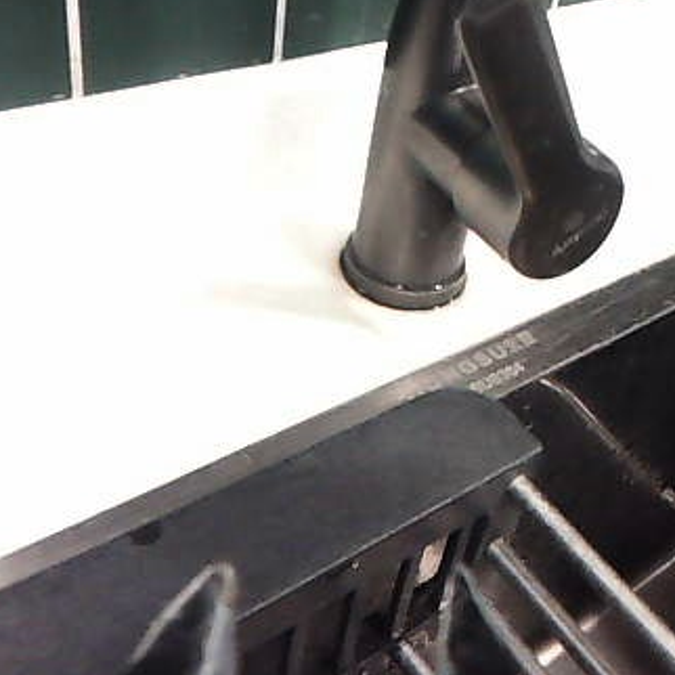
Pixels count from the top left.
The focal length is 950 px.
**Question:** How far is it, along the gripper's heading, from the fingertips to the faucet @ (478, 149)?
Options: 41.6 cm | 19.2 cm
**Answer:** 19.2 cm

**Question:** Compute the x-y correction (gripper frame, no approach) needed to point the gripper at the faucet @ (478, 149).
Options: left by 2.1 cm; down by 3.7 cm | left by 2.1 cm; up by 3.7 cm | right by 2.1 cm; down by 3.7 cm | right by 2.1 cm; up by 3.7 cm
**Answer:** right by 2.1 cm; down by 3.7 cm

